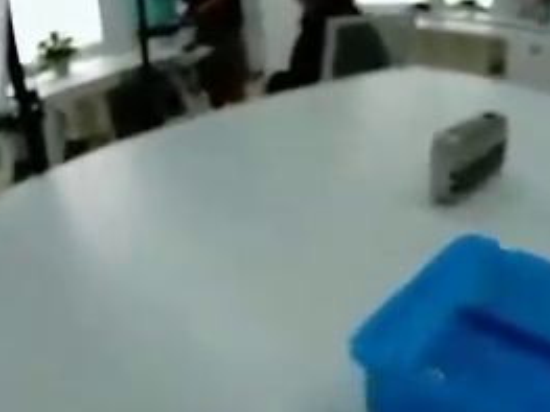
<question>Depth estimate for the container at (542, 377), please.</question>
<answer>0.200 m</answer>
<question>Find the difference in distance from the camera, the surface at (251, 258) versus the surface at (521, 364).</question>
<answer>0.139 m</answer>
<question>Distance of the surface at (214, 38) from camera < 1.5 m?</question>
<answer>no</answer>
